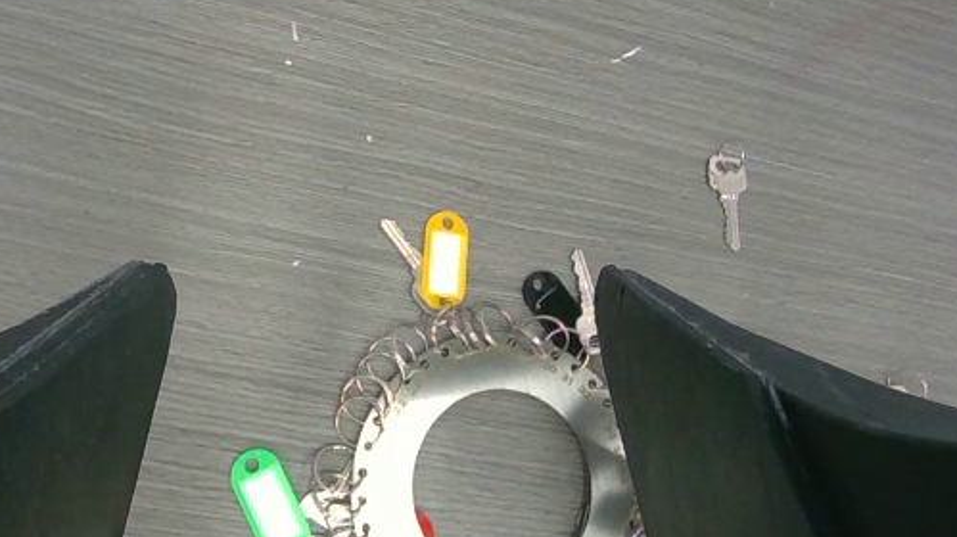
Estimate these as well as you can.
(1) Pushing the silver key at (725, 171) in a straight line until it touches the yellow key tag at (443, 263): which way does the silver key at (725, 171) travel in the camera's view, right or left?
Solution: left
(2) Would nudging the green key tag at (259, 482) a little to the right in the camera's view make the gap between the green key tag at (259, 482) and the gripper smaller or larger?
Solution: smaller
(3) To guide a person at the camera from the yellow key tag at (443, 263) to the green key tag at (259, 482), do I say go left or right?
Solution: left
